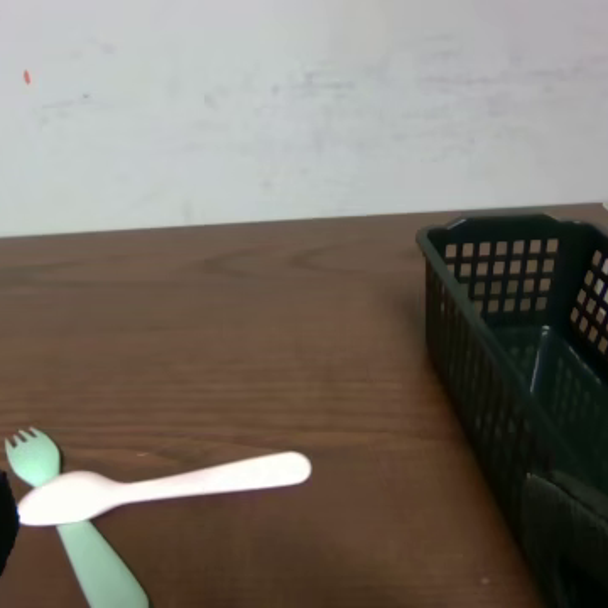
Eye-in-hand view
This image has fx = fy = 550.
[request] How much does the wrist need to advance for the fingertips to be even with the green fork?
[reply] 18.2 cm
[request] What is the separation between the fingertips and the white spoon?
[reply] 23.0 cm
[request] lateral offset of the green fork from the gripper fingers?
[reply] 13.7 cm to the left
